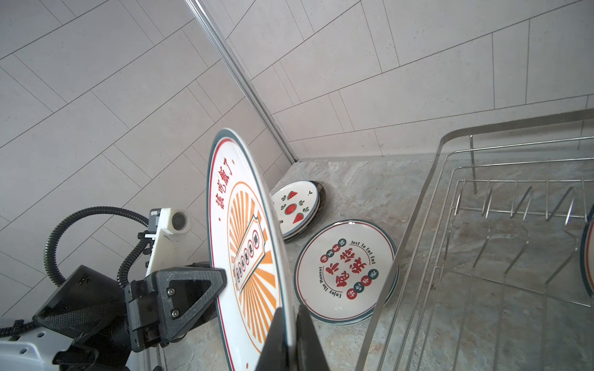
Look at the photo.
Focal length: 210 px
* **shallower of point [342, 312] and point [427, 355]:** Point [427, 355]
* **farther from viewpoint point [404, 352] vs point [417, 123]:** Point [417, 123]
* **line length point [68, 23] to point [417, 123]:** 34.5 in
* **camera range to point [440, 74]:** 15.4 in
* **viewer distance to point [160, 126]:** 25.4 in
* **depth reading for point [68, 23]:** 20.4 in
